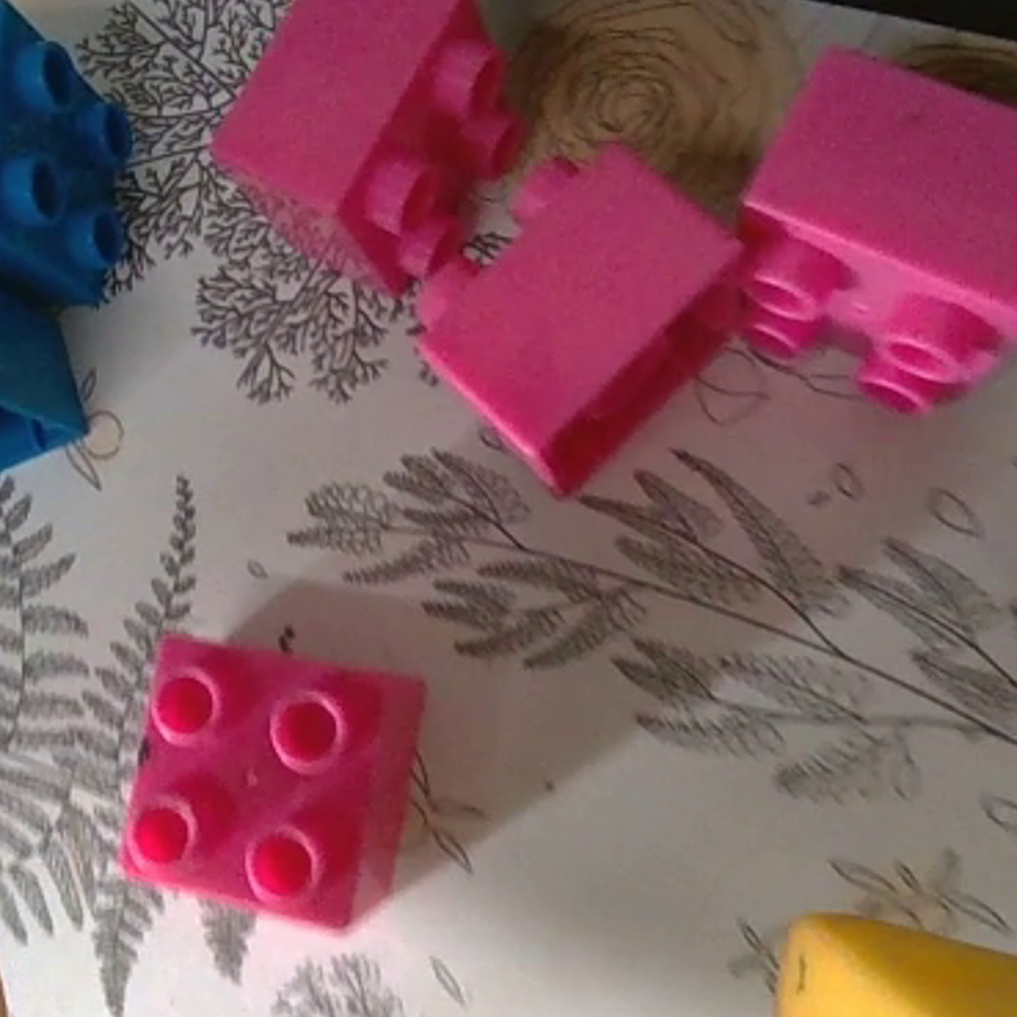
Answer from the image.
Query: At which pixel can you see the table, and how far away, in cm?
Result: column 646, row 654, 14 centimetres
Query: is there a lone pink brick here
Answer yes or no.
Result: Yes
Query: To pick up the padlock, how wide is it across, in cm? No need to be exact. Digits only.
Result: Padlock not visible
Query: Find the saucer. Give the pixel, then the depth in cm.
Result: Saucer not found
